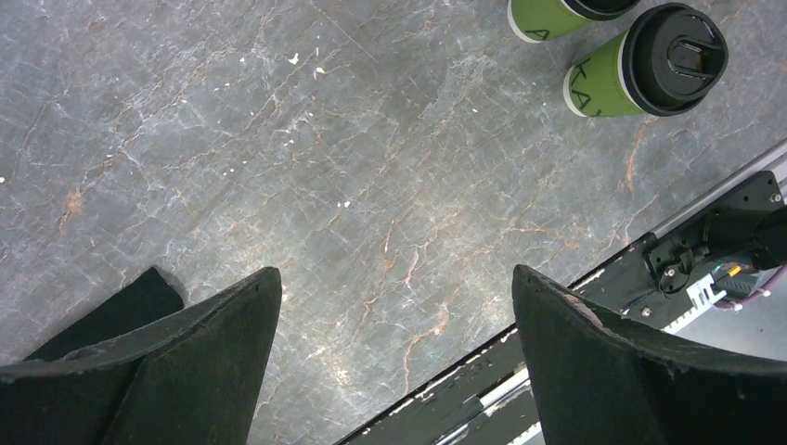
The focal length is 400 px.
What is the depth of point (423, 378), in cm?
43.3
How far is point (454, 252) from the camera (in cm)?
42.6
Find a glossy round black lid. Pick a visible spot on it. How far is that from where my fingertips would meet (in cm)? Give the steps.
Where the fingertips would meet: pixel (394, 274), depth ≈ 14.9 cm
Glossy round black lid: pixel (678, 67), depth ≈ 31.8 cm
Ahead = object depth − fingertip depth = 31.8 − 14.9 = 16.9 cm
Right of the fingertips ≈ 22.5 cm
Down from the fingertips ≈ -14.4 cm
Distance = √(ahead² + right² + down²) = √(16.9² + 22.5² + (-14.4)²) = 31.6 cm
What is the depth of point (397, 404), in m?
0.434
